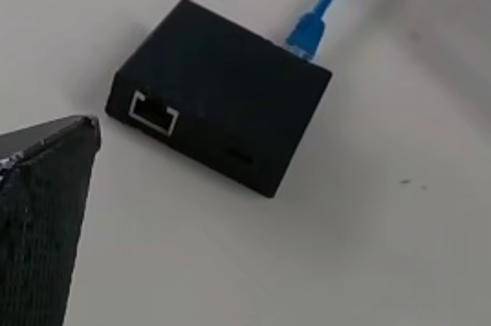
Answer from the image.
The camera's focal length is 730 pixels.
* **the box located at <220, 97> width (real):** 54 millimeters
